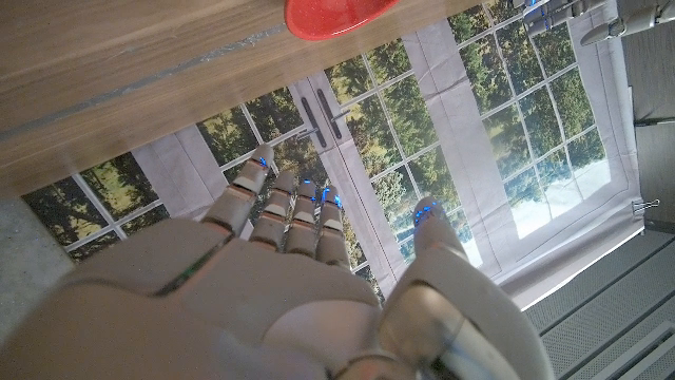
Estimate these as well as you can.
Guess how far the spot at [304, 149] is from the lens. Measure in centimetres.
60.4 cm.

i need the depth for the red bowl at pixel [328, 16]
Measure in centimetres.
It's roughly 26.4 cm from the lens.

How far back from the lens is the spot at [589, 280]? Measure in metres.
I'd say 1.477 m.

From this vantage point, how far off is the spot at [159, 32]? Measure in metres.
The spot at [159, 32] sits about 0.235 m away.

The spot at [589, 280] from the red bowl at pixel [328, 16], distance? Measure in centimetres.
Looks like 208.7 cm.

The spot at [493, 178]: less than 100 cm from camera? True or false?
true

